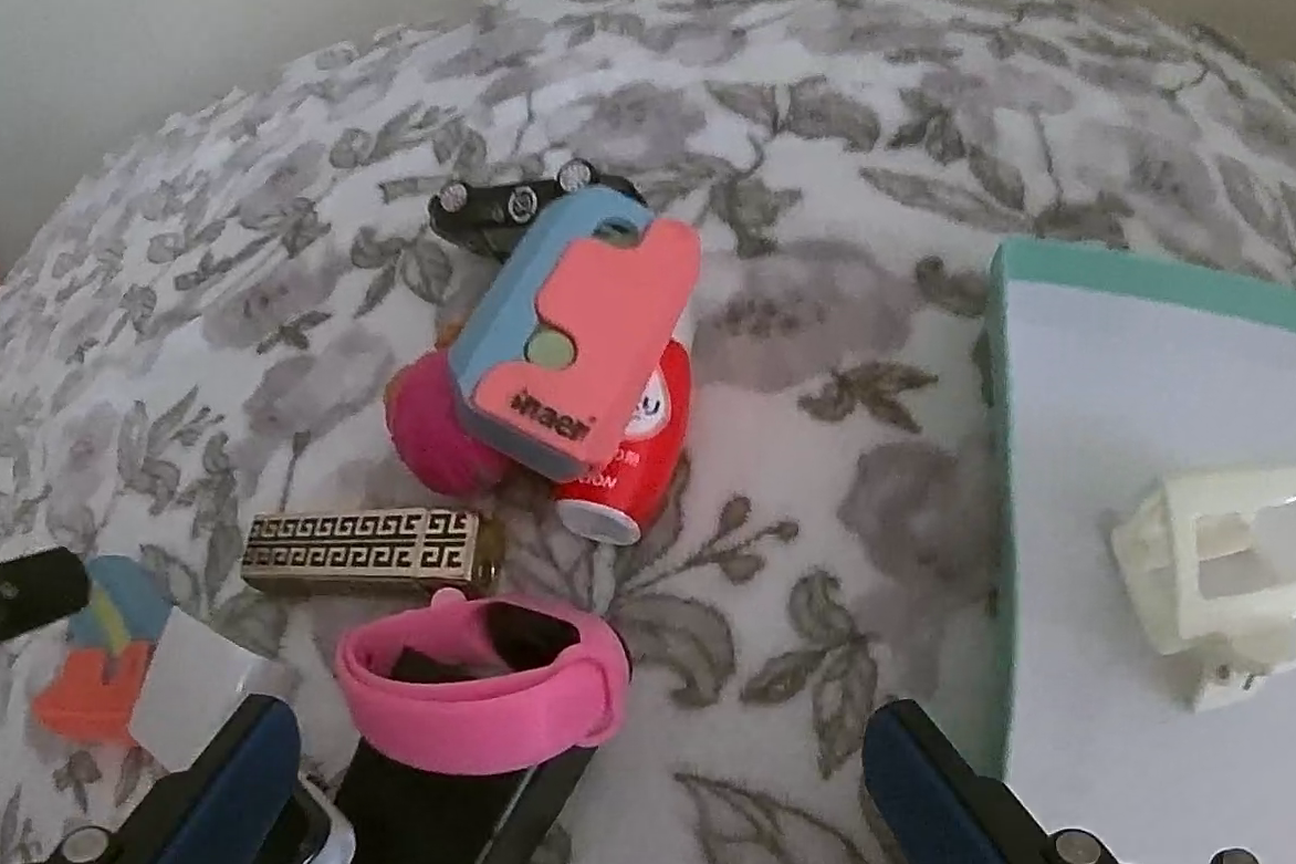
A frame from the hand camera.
Poking the gold patterned bar so it drifts away from the red bottle @ (641,443): right or left side, as the camera sees it?
A. right
B. left
A

Would swinging the camera left bring the gold patterned bar closer to the middle of the image?
A. yes
B. no
A

